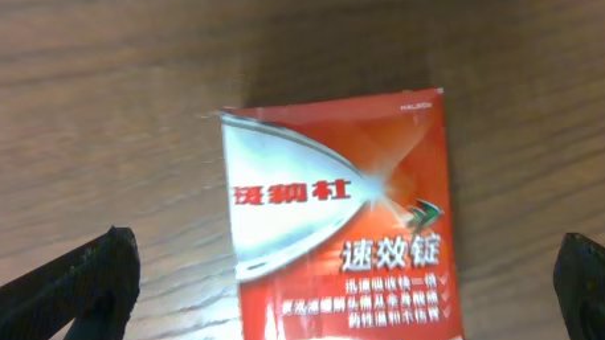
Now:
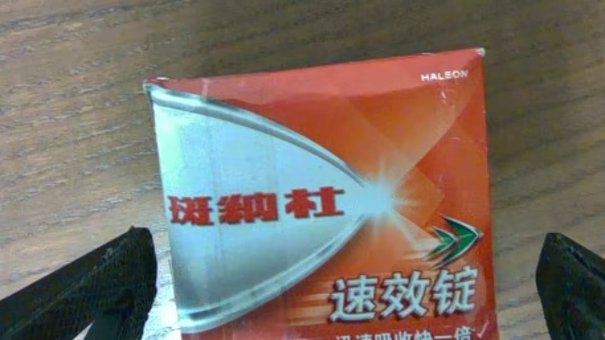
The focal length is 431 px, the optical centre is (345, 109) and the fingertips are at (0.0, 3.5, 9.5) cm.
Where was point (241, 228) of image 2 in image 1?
[282, 206]
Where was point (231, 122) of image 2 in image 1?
[277, 136]
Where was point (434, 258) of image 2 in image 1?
[411, 227]
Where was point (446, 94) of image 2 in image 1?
[417, 118]
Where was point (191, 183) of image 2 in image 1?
[250, 177]
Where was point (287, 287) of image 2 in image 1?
[313, 247]
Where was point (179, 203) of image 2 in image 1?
[240, 190]
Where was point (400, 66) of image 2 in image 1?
[387, 100]
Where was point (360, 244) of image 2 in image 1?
[361, 217]
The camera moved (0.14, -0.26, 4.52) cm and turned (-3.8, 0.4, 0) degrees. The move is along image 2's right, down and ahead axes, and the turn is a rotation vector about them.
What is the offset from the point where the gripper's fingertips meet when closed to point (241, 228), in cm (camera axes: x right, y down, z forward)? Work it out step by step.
Match in image 1: (282, 206)
Lens distortion: small
Corrected for the turn = (282, 206) rotated by (3.8, -0.4, 0) degrees = (280, 176)
Parallax in y = 176 − 228 = -52 px
Pixels from centre = 176 − 109 = 67 px
Depth = (focal length × move down − pixels from centre × move ahead) / parallax = (431 × (-0.26) − 67 × 4.52) / (-52) = (-112.06 − 302.84) / (-52) = -414.9 / (-52) = 8.0 cm
Right of the camera = (x − centre x) × depth / focal length = (241 − 345) × 8.0 / 431 = -1.9 cm
Down from the camera = (y − centre y) × depth / focal length = (228 − 109) × 8.0 / 431 = 2.2 cm
Offset = (right, down, depth) − fingertips = (-1.9, 2.2, 8.0) − (0.0, 3.5, 9.5) = (-1.9, -1.3, -1.5) cm
Would closing now pinch that exact spot? maybe
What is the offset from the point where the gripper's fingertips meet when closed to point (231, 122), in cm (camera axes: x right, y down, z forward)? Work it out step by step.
Match in image 1: (277, 136)
Lens distortion: small
Corrected for the turn = (277, 136) rotated by (3.8, -0.4, 0) degrees = (274, 107)
Parallax in x = 274 − 231 = 43 px
Pixels from centre = 274 − 345 = -71 px
Depth = (focal length × move right − pixels from centre × move ahead) / parallax = (431 × 0.14 − (-71) × 4.52) / 43 = (60.34 − (-320.92)) / 43 = 381.26 / 43 = 8.9 cm
Right of the camera = (x − centre x) × depth / focal length = (231 − 345) × 8.9 / 431 = -2.4 cm
Down from the camera = (y − centre y) × depth / focal length = (122 − 109) × 8.9 / 431 = 0.3 cm
Offset = (right, down, depth) − fingertips = (-2.4, 0.3, 8.9) − (0.0, 3.5, 9.5) = (-2.4, -3.2, -0.6) cm
Would closing now pinch that exact spot? no
